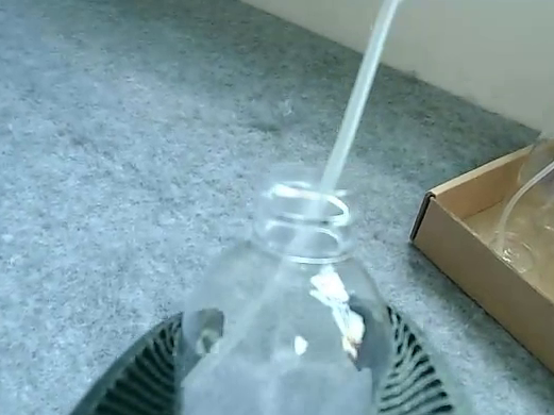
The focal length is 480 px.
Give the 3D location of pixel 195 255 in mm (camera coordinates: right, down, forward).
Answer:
(-48, 29, 284)

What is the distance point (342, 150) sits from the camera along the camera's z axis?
1.205ft

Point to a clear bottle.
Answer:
(288,333)

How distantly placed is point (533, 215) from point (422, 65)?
0.689ft

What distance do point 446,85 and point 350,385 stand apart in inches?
16.89

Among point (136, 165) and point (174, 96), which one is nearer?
point (136, 165)

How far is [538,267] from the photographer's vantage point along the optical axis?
29.7 centimetres

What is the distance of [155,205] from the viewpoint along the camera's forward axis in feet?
1.03

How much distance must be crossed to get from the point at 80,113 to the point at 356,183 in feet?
0.73

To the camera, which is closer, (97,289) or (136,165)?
(97,289)

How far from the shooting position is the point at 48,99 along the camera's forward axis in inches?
15.56

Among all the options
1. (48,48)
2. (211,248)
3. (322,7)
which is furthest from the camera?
(322,7)

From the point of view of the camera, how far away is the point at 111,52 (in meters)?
0.46

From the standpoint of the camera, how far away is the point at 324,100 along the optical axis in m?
0.44

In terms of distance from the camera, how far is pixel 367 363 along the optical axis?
10.3 centimetres

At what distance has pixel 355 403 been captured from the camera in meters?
0.10

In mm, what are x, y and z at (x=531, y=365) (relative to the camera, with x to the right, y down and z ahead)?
(133, 83, 245)

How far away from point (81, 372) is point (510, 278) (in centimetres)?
21.6
